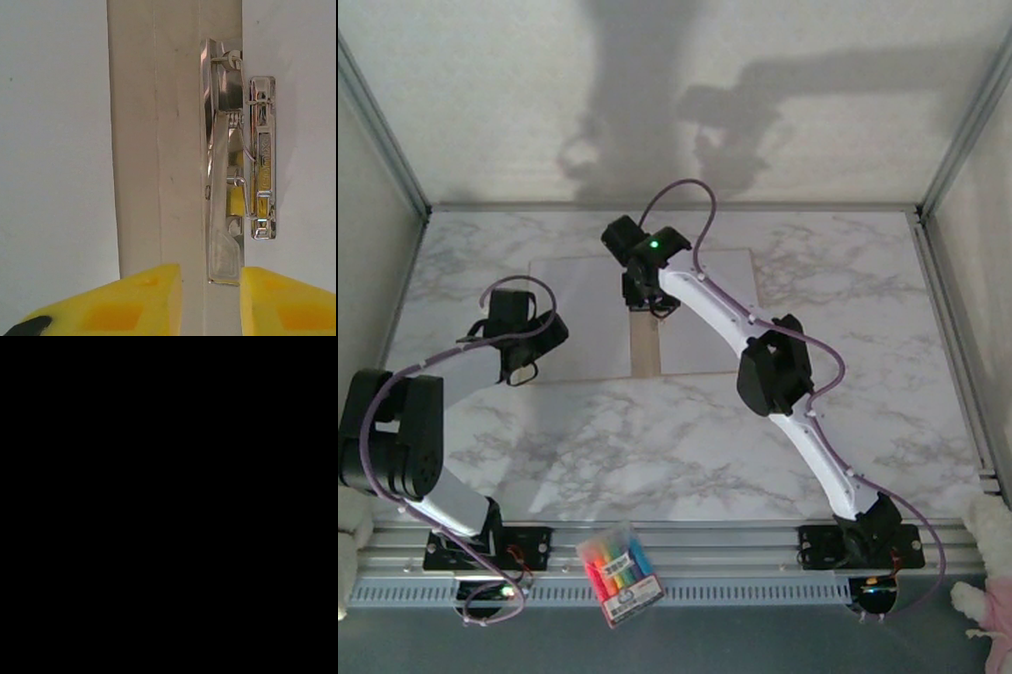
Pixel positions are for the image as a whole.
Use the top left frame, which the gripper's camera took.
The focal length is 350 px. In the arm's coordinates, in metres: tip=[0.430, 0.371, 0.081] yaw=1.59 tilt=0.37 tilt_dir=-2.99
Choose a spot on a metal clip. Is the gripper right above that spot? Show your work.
Metal clip: pixel (231, 164)
Spot straight below the gripper: (219, 222)
Offset right in the picture ≈ 0.005 m
Offset up in the picture ≈ 0.026 m
Picture right, in the arm's axes = (cos(yaw), sin(yaw)) = (cos(1.59), sin(1.59)) = (-0.019, 1.000)
Picture up, in the arm's axes = (-sin(yaw), cos(yaw)) = (-1.000, -0.019)
Move = offset right · picture right + offset up · picture up = 0.005 · (-0.019, 1.000) + 0.026 · (-1.000, -0.019) = (-0.026, 0.005) m
Goal = tip + move = (0.430, 0.371) + (-0.026, 0.005) = (0.404, 0.376) m
Distance to move = √((-0.026)² + 0.005²) = 0.026 m
Lined up (within 0.02 m)? 0.026 ≥ 0.02, so no
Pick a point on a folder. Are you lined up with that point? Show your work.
Folder: pixel (152, 111)
Spot straight below the gripper: (219, 222)
Offset right in the picture ≈ -0.029 m
Offset up in the picture ≈ 0.049 m
Picture right, in the arm's axes = (cos(yaw), sin(yaw)) = (cos(1.59), sin(1.59)) = (-0.019, 1.000)
Picture up, in the arm's axes = (-sin(yaw), cos(yaw)) = (-1.000, -0.019)
Move = offset right · picture right + offset up · picture up = -0.029 · (-0.019, 1.000) + 0.049 · (-1.000, -0.019) = (-0.048, -0.030) m
Goal = tip + move = (0.430, 0.371) + (-0.048, -0.030) = (0.382, 0.341) m
Distance to move = √((-0.048)² + (-0.030)²) = 0.057 m
Lined up (within 0.02 m)? 0.057 ≥ 0.02, so no
